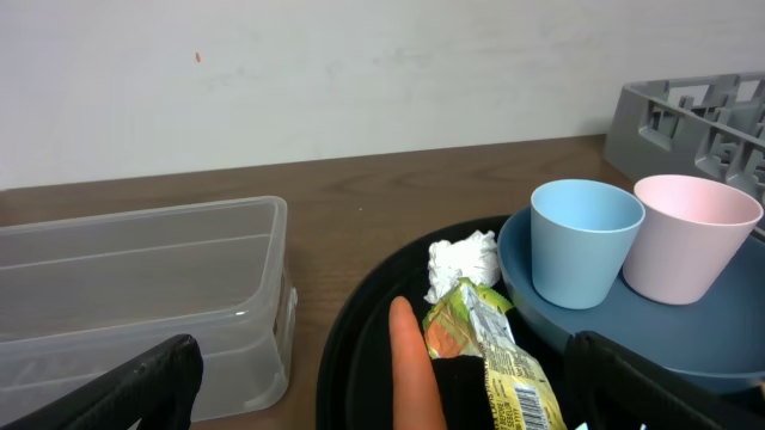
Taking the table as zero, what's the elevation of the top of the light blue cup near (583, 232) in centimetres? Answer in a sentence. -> The top of the light blue cup near (583, 232) is 9.4 cm above the table.
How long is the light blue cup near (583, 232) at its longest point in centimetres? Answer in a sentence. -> The physical length of the light blue cup near (583, 232) comes to roughly 10.0 cm.
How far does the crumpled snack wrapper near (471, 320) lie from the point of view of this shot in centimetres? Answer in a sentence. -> The crumpled snack wrapper near (471, 320) is at a depth of 25.3 cm.
